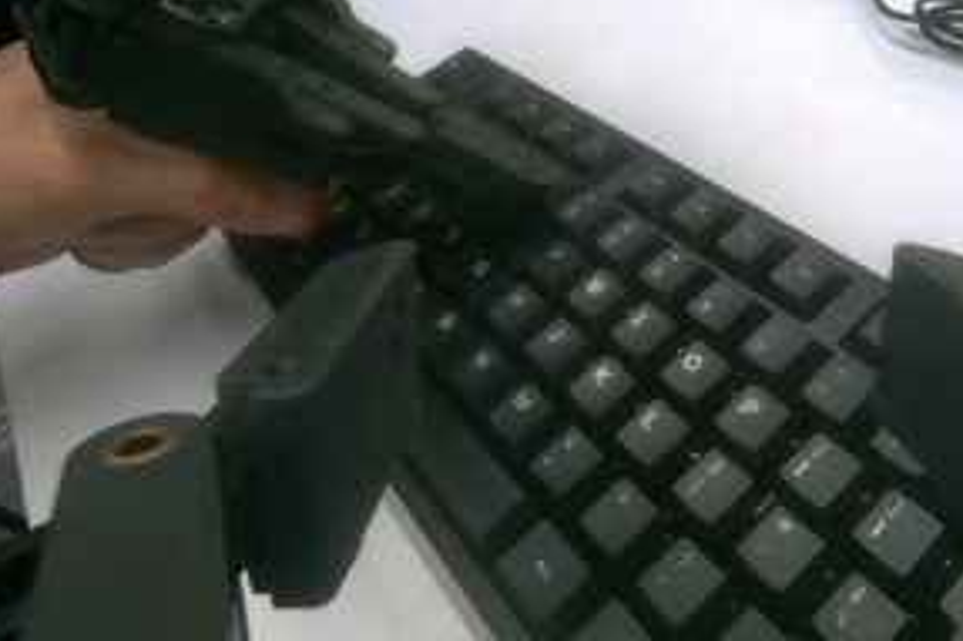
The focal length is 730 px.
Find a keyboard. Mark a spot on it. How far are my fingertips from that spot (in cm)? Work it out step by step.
Where the fingertips would meet: pixel (640, 281), depth ≈ 11.2 cm
Keyboard: pixel (659, 488), depth ≈ 16.5 cm
Ahead = object depth − fingertip depth = 16.5 − 11.2 = 5.3 cm
Right of the fingertips ≈ 0.9 cm
Down from the fingertips ≈ 5.0 cm
Total distance = √(ahead² + right² + down²) = √(5.3² + 0.9² + 5.0²) = 7.3 cm
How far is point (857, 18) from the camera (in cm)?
31.2
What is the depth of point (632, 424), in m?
0.174
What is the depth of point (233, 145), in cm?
18.7
